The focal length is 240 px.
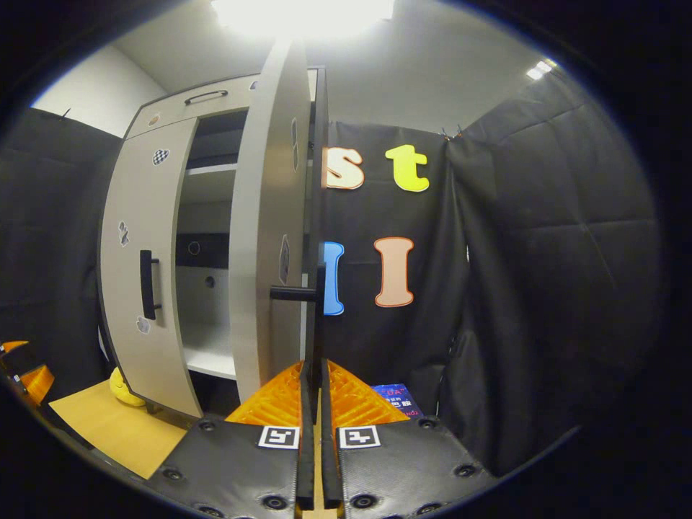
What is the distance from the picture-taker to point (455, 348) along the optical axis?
88.2 centimetres

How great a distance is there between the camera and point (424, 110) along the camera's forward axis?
40.79 inches

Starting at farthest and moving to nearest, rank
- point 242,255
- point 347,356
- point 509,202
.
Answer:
point 347,356, point 509,202, point 242,255

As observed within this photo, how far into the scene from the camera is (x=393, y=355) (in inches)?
38.63

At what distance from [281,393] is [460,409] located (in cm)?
105.7

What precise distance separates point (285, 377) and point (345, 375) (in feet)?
0.11

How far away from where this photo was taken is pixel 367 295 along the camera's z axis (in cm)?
97.0

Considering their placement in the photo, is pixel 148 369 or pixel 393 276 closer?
pixel 148 369

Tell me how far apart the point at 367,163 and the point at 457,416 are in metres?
1.36

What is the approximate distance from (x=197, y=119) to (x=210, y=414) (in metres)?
0.81

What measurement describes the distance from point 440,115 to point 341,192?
0.86 m

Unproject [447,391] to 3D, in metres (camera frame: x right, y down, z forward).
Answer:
(0.490, 0.664, 0.827)

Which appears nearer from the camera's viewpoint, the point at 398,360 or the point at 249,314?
the point at 249,314

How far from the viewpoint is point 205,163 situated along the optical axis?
1.970 feet

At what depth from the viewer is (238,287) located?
117mm

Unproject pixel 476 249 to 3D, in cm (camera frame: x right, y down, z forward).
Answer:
(52.2, -4.6, 81.9)

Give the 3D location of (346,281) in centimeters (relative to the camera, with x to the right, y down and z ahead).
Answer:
(0.3, 10.4, 96.6)

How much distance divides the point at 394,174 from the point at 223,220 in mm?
768

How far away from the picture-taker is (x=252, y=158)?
4.45 inches

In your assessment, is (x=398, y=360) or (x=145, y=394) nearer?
(x=145, y=394)

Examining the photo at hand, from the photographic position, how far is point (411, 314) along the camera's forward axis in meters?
0.98

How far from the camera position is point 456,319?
2.972ft

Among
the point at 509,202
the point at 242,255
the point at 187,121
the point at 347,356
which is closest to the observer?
the point at 242,255
